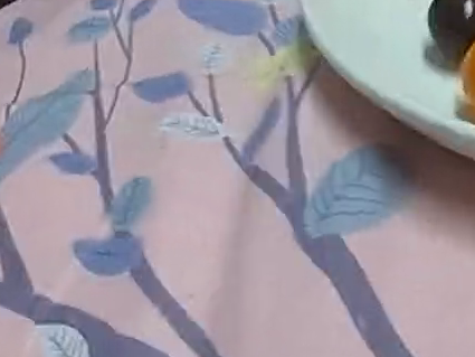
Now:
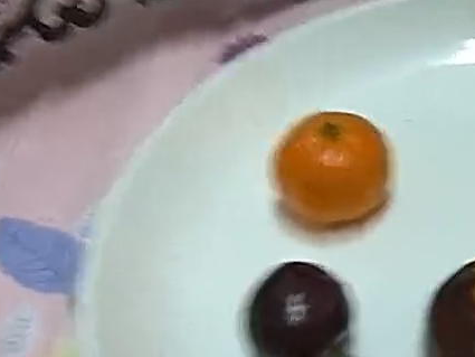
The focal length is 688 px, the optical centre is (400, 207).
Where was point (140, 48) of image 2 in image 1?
out of view
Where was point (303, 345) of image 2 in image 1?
[472, 31]
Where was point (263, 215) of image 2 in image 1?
out of view
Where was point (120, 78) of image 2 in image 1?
out of view
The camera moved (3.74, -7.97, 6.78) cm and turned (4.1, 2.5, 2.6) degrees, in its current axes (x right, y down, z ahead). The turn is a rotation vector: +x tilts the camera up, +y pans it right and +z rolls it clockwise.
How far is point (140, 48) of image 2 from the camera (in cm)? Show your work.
Same point in image 1: out of view, so can't triangulate
Depth ≈ 32.5 cm
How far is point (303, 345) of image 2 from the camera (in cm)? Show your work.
Same point in image 1: (472, 31)
Lens distortion: small
With the camera's turn undone = (472, 31) rotated by (-4.1, -2.5, -2.6) degrees = (434, 81)
Disparity in y = 81 - 345 = -264 px
Pixels from centre = 81 - 207 = -126 px
Depth = (focal length · move down - pixels from centre · move ahead) / disparity = (688 · (-7.97) - (-126) · 6.78) / (-264) = (-5483.36 - (-854.28)) / (-264) = -4629.08 / (-264) = 17.5 cm
